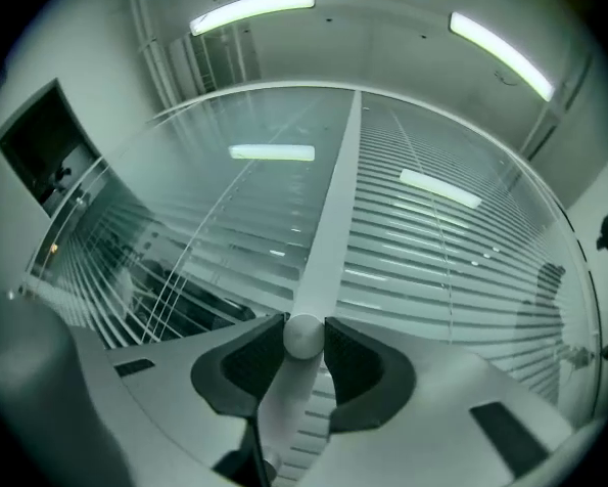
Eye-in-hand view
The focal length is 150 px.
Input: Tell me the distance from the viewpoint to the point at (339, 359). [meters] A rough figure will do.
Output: around 0.08 m
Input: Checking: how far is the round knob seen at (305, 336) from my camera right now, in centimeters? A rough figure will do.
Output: around 11 cm
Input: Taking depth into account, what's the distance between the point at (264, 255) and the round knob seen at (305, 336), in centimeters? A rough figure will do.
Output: around 10 cm
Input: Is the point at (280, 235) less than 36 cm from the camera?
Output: yes
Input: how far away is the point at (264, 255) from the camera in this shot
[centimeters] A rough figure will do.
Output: around 18 cm
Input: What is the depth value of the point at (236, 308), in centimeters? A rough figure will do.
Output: around 15 cm
